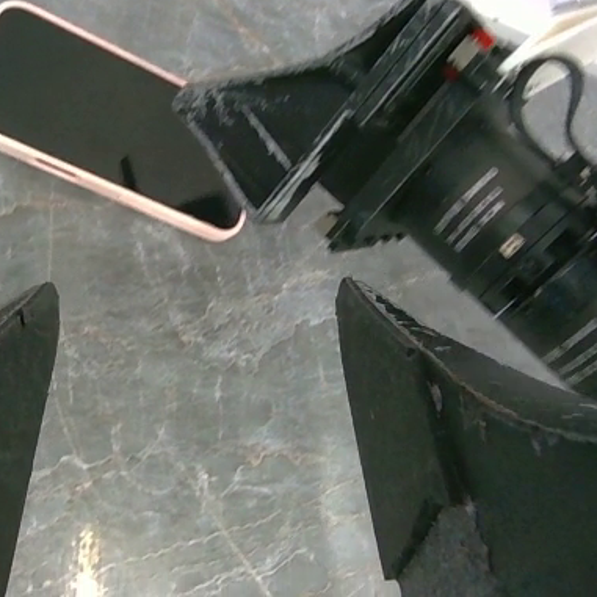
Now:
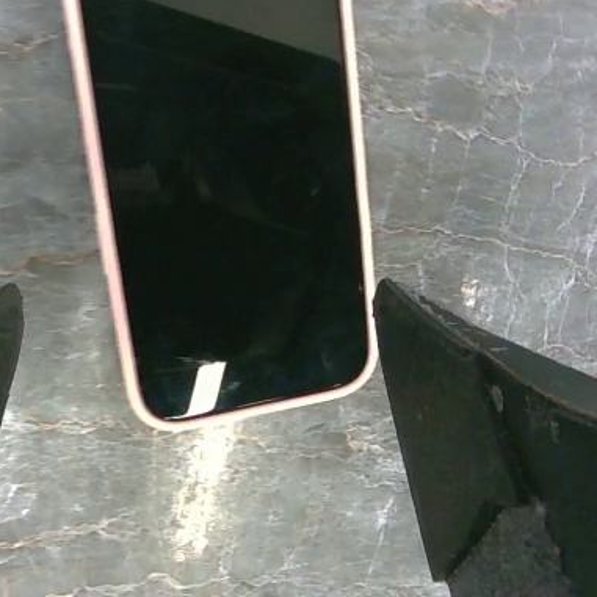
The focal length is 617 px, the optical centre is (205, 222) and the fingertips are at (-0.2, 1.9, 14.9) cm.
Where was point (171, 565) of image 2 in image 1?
[77, 447]
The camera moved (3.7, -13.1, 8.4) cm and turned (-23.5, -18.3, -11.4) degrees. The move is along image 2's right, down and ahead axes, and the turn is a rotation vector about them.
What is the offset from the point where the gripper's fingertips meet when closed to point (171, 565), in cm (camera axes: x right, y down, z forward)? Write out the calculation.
Same point in image 1: (77, 447)
Lens distortion: small
With the camera's turn undone = (77, 447) rotated by (23.5, 18.3, 11.4) degrees = (265, 174)
Shift in y = 174 - 565 = -391 px
Pixels from centre = 174 - 222 = -48 px
Depth = (focal length × move down - pixels from centre × move ahead) / shift = (617 × (-13.1) - (-48) × 8.4) / (-391) = (-8082.7 - (-403.2)) / (-391) = -7679.5 / (-391) = 19.6 cm
Right of the camera = (x - centre x) × depth / focal length = (171 - 205) × 19.6 / 617 = -1.1 cm
Down from the camera = (y - centre y) × depth / focal length = (565 - 222) × 19.6 / 617 = 10.9 cm
From the fingertips = (right, down, depth) - fingertips = (-1.1, 10.9, 19.6) - (-0.2, 1.9, 14.9) = (-0.9, 9.0, 4.7) cm
Between the fingers? no
